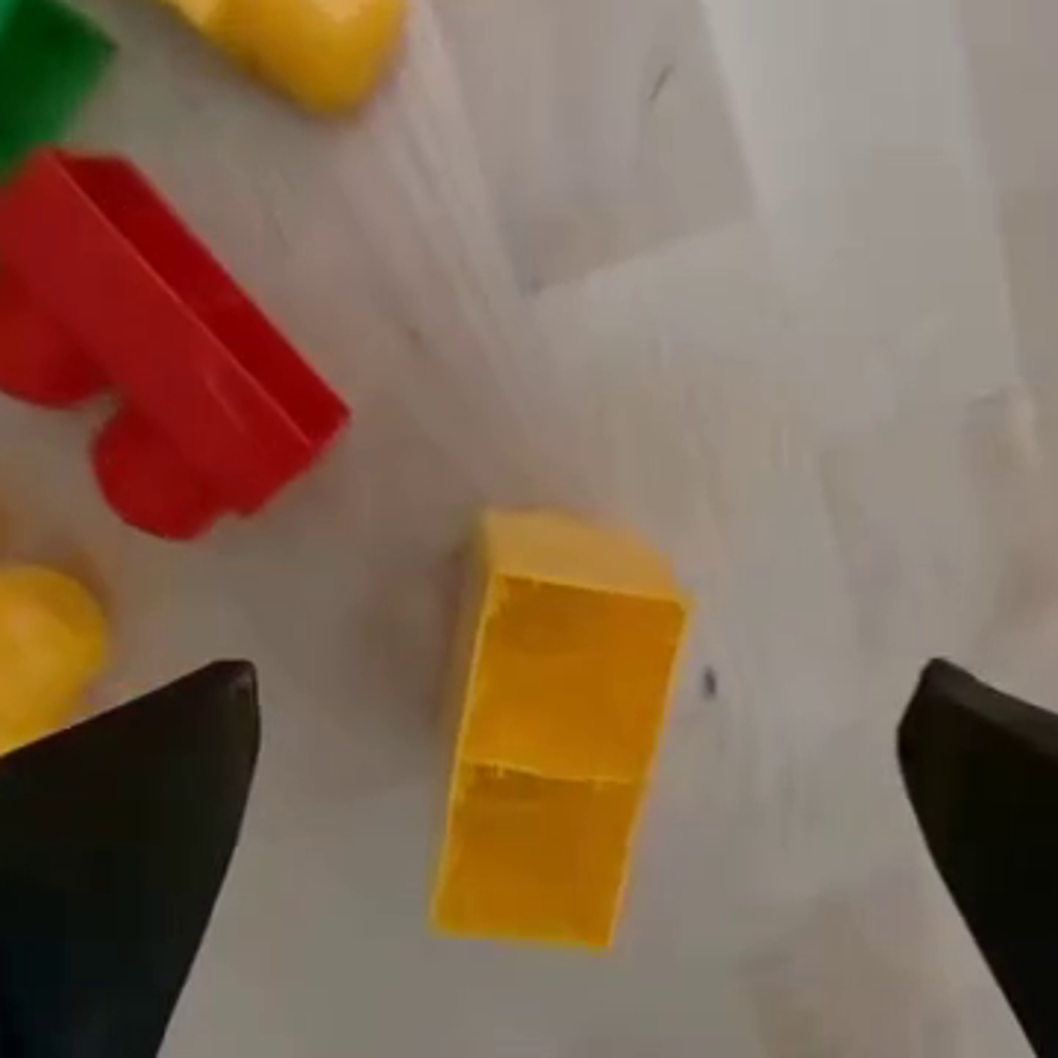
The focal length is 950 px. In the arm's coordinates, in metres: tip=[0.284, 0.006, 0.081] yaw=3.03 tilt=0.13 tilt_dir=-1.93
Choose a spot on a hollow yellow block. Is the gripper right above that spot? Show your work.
Hollow yellow block: pixel (553, 724)
Spot straight below the gripper: (553, 577)
Gap right in the image ≈ 0.001 m
Gap up in the image ≈ -0.024 m
Image right, in the arm's axes = (cos(yaw), sin(yaw)) = (cos(3.03), sin(3.03)) = (-0.994, 0.111)
Image up, in the arm's axes = (-sin(yaw), cos(yaw)) = (-0.111, -0.994)
Move = gap right · image right + gap up · image up = 0.001 · (-0.994, 0.111) + (-0.024) · (-0.111, -0.994) = (0.002, 0.024) m
Goal = tip + move = (0.284, 0.006) + (0.002, 0.024) = (0.286, 0.030) m
Length of the move = √(0.002² + 0.024²) = 0.024 m
Lined up (within 0.02 m)? 0.024 ≥ 0.02, so no
